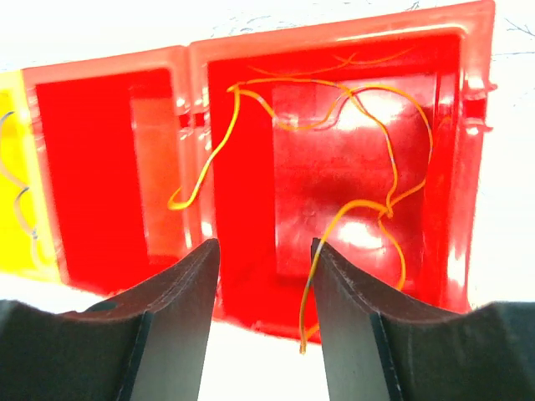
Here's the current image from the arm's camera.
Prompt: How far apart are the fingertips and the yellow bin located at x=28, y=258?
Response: 0.260 meters

